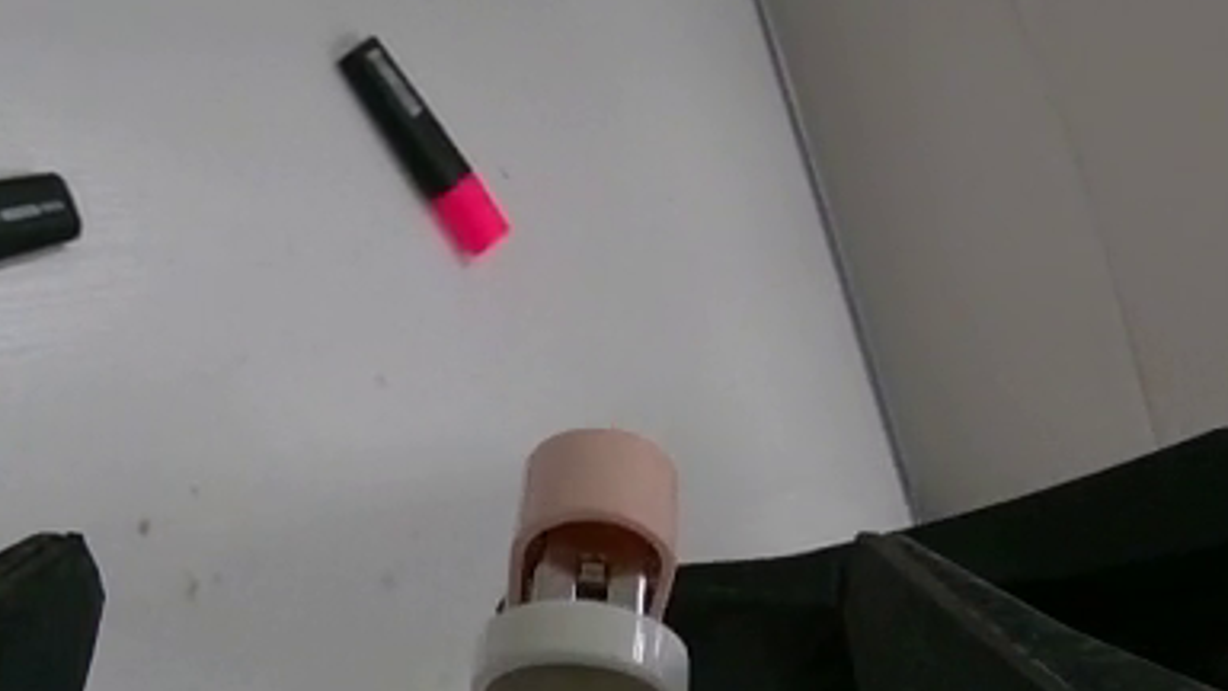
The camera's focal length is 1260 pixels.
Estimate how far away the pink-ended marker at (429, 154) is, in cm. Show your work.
True size ≈ 10.6 cm
Opposite edges: (358, 42), (490, 250)
Size in the image = √((490 − 358)² + (250 − 42)²) = 246 px
Distance from the camera = focal length × true size / size in the image = 1260 × 10.6 / 246 = 54.3 cm
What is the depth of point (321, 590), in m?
0.466
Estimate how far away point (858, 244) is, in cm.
91.1
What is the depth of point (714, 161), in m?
0.758
